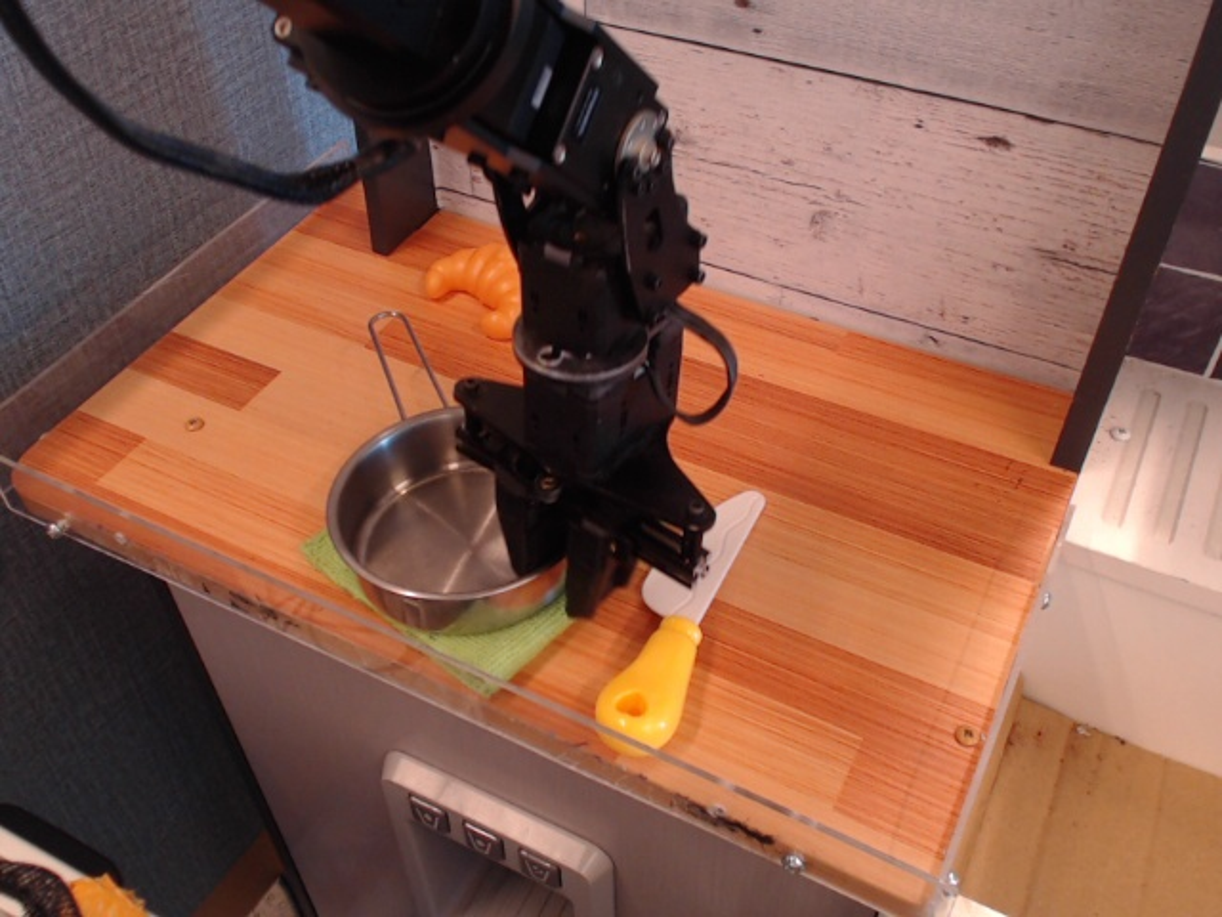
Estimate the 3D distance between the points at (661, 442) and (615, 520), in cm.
2.9
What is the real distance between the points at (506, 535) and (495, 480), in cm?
2.6
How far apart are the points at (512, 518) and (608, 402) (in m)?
0.070
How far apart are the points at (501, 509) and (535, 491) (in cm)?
1.4
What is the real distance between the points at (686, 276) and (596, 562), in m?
0.098
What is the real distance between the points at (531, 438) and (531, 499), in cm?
2.8
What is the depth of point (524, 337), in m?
0.336
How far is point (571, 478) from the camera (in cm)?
36.0
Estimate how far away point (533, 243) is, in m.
0.312
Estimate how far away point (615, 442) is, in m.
0.358
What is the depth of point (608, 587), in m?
0.379
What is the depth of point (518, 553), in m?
0.404
